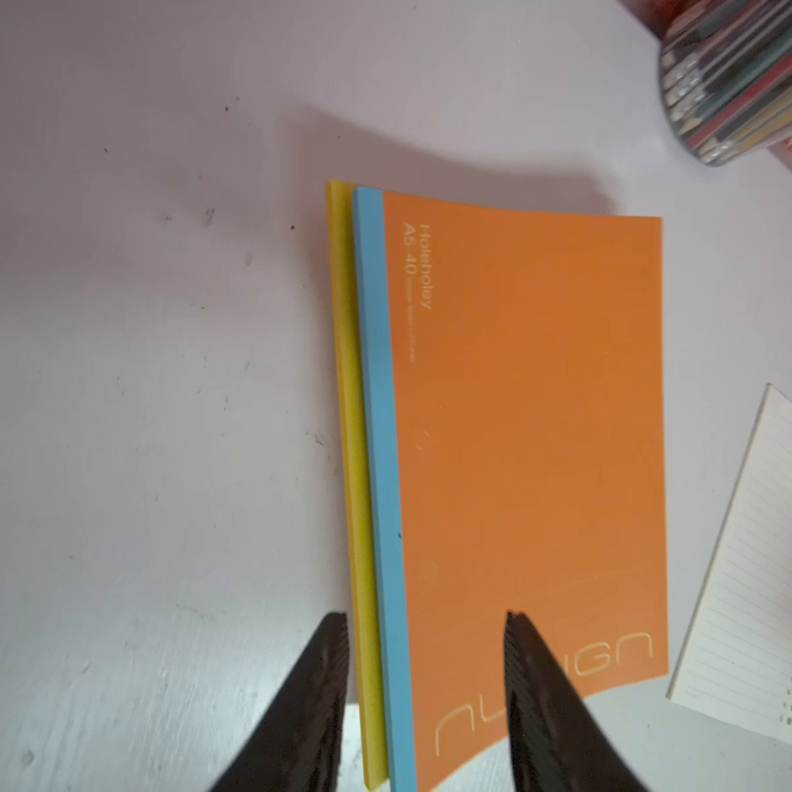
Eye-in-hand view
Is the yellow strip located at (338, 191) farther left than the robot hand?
yep

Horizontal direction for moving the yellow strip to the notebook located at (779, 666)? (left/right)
right

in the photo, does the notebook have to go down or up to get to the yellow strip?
up

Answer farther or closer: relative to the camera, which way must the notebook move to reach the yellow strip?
closer

